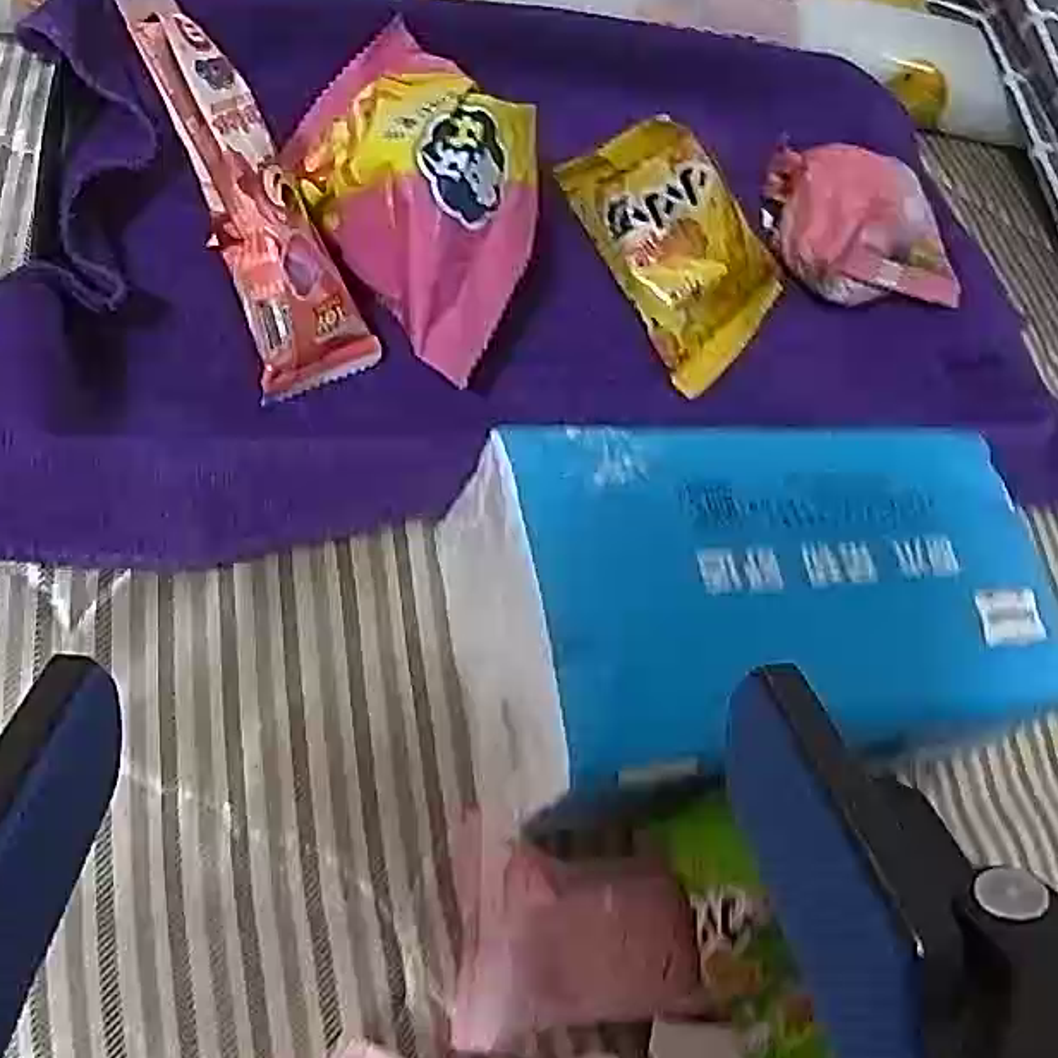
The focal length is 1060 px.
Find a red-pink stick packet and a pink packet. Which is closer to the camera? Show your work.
Red-pink stick packet: pixel (253, 196), depth ~ 27.6 cm
Pink packet: pixel (857, 224), depth ~ 33.9 cm
Depths: 27.6 < 33.9
Closer to the camera: red-pink stick packet
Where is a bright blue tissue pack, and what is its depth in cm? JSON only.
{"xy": [765, 591], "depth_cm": 22.7}
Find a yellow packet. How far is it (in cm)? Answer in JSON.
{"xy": [667, 251], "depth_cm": 33.0}
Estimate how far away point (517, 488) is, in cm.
23.6
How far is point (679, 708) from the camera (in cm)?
20.9
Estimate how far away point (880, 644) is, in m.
0.227
